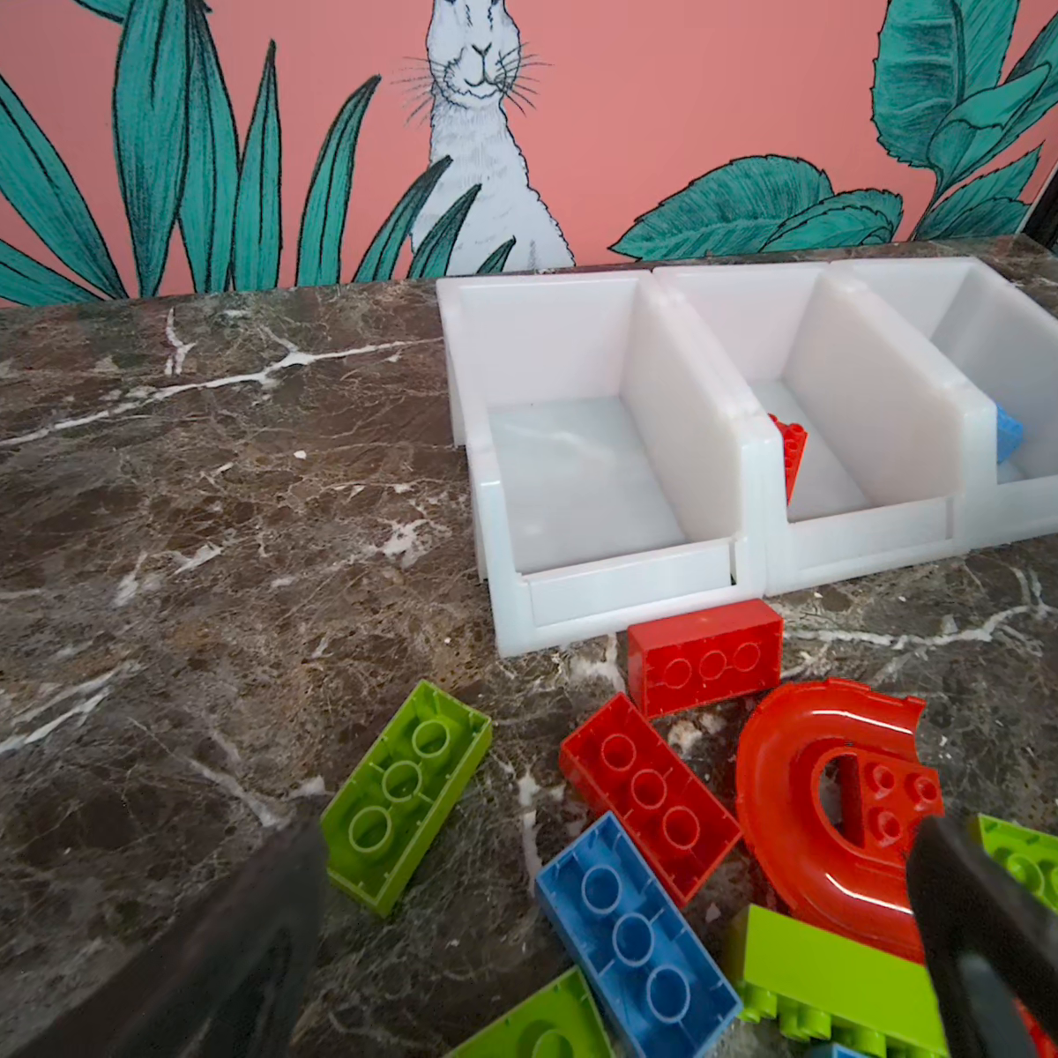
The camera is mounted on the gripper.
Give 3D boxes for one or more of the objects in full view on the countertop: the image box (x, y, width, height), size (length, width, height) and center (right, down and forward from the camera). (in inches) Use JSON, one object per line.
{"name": "white plastic bin", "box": [438, 271, 342, 385], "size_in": [7.0, 5.0, 3.1], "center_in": [1.2, -1.4, 11.6]}

